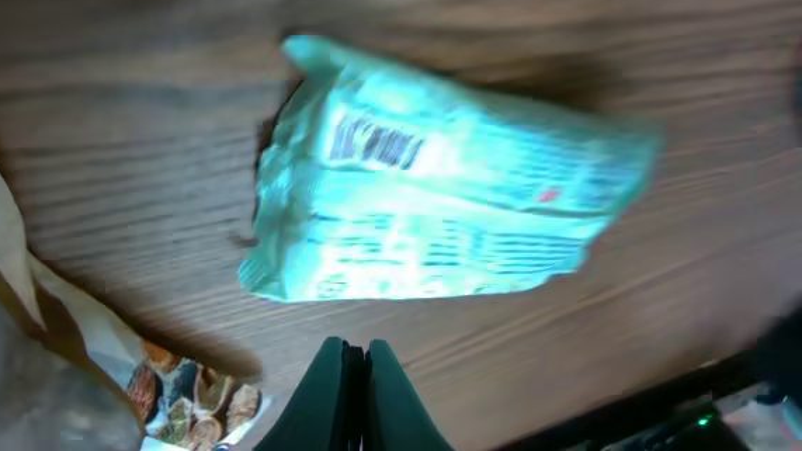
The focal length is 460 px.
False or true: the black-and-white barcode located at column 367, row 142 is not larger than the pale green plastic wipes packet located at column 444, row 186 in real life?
True.
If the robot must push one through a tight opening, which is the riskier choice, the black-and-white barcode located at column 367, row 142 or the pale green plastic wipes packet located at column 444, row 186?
The pale green plastic wipes packet.
